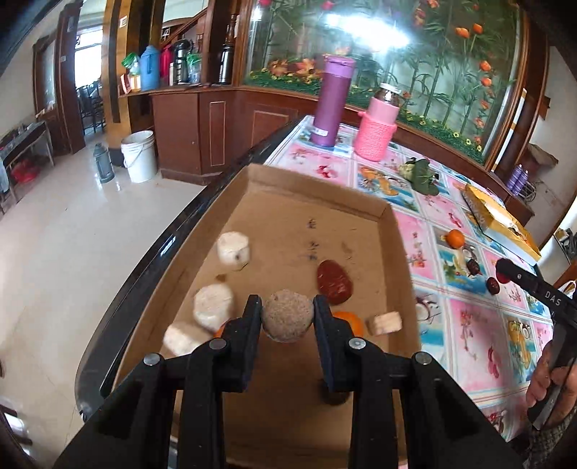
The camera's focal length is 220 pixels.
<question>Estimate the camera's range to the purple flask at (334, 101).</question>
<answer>39.9 centimetres</answer>
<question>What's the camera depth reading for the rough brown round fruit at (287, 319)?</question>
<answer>10.3 centimetres</answer>
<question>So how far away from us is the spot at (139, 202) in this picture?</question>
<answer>134.6 centimetres</answer>
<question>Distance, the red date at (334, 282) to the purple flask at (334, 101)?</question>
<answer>40.2 centimetres</answer>
